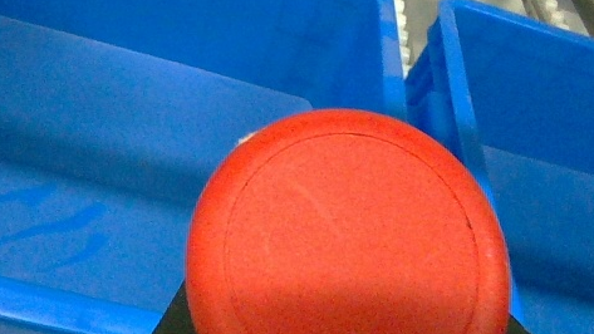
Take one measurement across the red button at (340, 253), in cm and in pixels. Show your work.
Real size ≈ 4.0 cm
Edge pixels: (186, 253), (506, 253)
Apparent size = 506 - 186 = 320 px
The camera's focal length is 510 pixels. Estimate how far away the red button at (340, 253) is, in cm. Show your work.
Distance = focal length * real size / apparent size = 510 * 4.0 / 320 = 6.4 cm
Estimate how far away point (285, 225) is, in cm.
6.1
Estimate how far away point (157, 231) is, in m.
0.403
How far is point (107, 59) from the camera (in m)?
0.493
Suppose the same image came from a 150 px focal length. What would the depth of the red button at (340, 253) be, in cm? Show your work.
Distance = focal length * real size / apparent size = 150 * 4.0 / 320 = 1.9 cm
